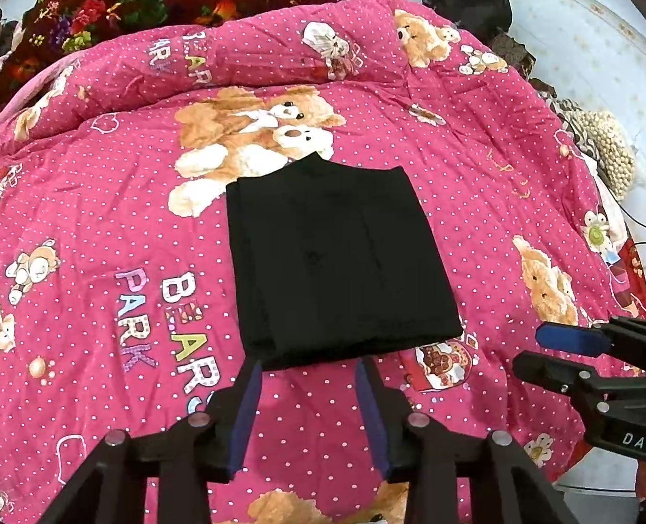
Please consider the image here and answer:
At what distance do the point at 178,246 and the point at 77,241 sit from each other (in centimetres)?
14.3

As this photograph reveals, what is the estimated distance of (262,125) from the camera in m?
0.370

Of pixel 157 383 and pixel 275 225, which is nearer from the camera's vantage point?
pixel 157 383

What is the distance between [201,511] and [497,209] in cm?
46.0

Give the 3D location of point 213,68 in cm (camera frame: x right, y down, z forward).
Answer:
(-16.0, -30.2, 34.7)

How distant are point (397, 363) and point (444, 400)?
0.061m

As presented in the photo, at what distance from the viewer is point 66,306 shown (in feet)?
0.718

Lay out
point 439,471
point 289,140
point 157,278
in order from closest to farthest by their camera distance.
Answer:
point 439,471, point 157,278, point 289,140

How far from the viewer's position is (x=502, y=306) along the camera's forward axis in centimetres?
28.8

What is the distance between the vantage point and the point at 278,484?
0.181 metres

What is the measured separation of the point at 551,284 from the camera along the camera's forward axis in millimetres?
335

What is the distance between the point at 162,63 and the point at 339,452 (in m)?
0.538

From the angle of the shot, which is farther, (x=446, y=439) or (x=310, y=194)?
(x=310, y=194)

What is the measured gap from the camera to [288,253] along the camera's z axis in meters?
0.261

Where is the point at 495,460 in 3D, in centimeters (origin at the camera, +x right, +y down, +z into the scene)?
(4.8, 5.1, 5.3)

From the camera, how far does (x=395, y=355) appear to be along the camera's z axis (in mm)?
258

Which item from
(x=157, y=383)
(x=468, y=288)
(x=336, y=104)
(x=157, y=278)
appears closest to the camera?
(x=157, y=383)

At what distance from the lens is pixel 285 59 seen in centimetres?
38.0

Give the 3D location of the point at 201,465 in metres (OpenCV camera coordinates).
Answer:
(-0.032, 0.054, 0.058)

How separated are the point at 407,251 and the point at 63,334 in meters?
0.377

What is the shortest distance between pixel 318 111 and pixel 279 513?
1.607 feet

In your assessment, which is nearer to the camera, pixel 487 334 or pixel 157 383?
pixel 157 383

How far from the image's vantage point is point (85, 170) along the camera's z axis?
0.972 ft
